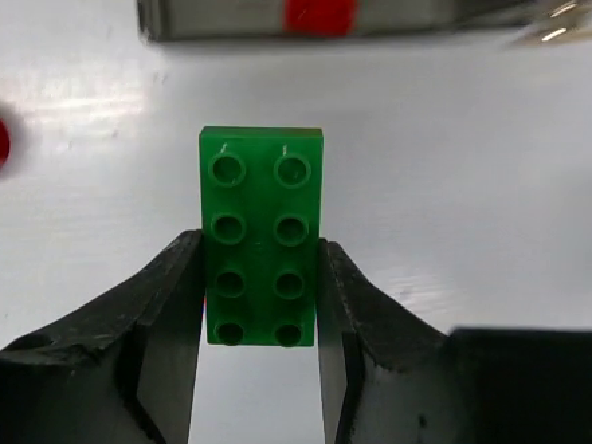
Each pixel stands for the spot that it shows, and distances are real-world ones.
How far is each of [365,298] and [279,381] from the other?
213 millimetres

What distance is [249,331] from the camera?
149 millimetres

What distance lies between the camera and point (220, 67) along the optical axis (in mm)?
255

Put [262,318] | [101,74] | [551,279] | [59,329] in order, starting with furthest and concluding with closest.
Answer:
[551,279] → [101,74] → [262,318] → [59,329]

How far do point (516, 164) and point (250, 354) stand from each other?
0.601 ft

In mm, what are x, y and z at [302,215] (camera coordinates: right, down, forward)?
(2, -2, 136)

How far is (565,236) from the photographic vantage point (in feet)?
1.042

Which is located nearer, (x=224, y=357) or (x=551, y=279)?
(x=224, y=357)

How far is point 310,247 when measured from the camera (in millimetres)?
140

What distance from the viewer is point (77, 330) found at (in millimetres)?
79

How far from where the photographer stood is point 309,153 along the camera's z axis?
0.428 feet

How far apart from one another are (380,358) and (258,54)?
218 mm

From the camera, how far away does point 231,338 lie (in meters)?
0.150

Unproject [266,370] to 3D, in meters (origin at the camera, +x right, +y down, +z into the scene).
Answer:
(-0.016, 0.081, 0.294)

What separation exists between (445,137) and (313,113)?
75 mm

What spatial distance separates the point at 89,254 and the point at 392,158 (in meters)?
0.164

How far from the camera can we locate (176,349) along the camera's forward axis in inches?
4.18

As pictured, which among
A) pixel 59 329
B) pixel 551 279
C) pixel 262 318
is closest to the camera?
pixel 59 329

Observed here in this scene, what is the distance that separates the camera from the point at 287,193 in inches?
5.28

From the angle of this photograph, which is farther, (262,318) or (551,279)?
(551,279)

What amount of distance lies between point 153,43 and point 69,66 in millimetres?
41

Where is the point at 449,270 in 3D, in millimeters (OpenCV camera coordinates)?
(87, 27, 305)

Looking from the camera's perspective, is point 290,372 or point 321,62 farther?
point 290,372
